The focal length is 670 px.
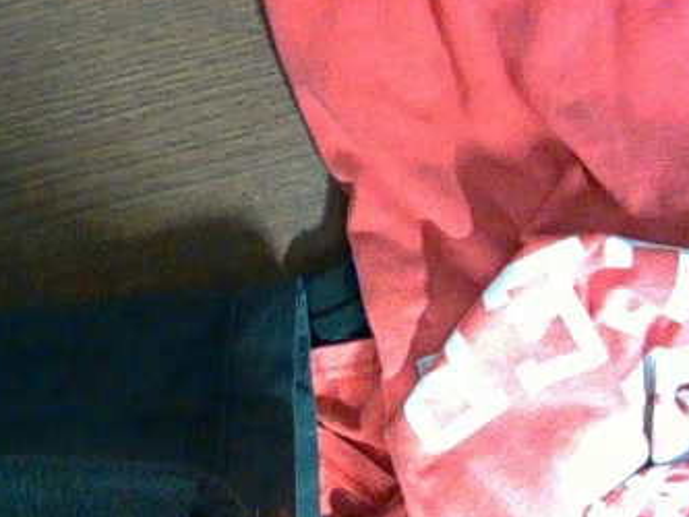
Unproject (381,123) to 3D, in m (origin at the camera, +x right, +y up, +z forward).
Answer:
(0.012, 0.048, 0.246)

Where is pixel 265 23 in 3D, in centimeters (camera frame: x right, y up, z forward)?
(-2.9, 8.5, 24.7)

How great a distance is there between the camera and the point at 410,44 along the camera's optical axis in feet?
0.80

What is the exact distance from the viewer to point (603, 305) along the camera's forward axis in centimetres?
23.7

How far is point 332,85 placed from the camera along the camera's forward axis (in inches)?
9.61

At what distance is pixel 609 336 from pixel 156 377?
6.30 inches

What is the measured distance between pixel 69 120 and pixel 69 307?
0.242 feet

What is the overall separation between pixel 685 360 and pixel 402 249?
4.06 inches

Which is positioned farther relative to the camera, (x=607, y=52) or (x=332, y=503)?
(x=332, y=503)

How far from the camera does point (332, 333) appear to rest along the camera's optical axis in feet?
0.84

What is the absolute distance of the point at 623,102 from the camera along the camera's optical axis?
247mm

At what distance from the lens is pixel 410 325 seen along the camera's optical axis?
9.54 inches

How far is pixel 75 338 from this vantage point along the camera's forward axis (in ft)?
0.83

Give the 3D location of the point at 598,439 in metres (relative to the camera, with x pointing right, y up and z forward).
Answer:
(0.089, -0.065, 0.251)

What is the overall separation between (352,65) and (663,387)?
6.16 inches

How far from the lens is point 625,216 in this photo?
24.0 centimetres

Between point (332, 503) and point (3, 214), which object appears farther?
point (332, 503)

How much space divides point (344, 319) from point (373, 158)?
60 millimetres

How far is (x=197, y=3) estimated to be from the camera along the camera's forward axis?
0.24m
